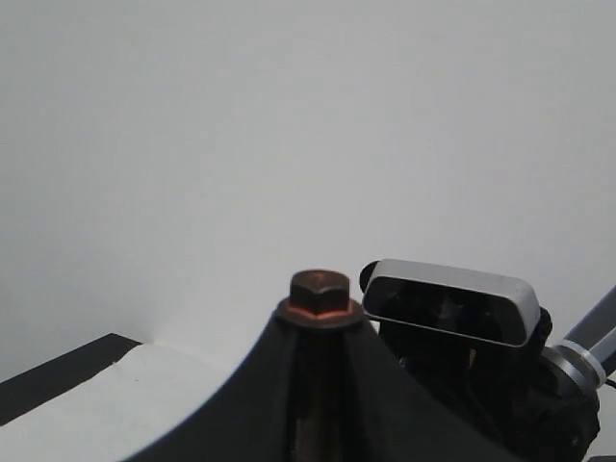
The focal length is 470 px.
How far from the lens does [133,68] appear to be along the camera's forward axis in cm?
73.7

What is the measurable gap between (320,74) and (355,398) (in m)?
0.593

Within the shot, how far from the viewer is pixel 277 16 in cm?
64.2

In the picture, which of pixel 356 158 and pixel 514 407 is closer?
pixel 514 407

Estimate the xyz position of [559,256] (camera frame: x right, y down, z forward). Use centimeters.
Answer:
(31.1, 5.7, 59.4)

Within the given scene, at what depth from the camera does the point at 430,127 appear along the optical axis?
0.611 metres

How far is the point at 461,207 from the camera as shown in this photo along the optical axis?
2.030 ft

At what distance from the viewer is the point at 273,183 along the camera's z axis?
2.290 feet

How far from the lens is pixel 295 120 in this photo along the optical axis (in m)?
0.666

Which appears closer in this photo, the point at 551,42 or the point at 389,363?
the point at 389,363

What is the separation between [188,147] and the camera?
733mm

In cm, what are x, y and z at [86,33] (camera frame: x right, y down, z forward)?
(-34.9, -27.8, 75.3)

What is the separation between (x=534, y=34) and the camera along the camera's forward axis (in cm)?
55.2

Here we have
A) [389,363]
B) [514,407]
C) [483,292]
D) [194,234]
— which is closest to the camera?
[389,363]

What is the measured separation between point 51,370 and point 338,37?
2.021 feet

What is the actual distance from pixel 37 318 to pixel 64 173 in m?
0.283

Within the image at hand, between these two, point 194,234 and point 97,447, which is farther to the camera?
point 194,234

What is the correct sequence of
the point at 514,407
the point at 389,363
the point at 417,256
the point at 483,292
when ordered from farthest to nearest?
1. the point at 417,256
2. the point at 514,407
3. the point at 483,292
4. the point at 389,363

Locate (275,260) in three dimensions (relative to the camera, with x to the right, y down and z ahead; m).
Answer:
(-0.050, 0.076, 0.721)

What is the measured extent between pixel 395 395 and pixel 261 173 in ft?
2.079

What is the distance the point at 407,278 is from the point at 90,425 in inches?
21.18

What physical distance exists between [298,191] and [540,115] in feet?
1.061

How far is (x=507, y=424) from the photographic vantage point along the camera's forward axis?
0.240 meters
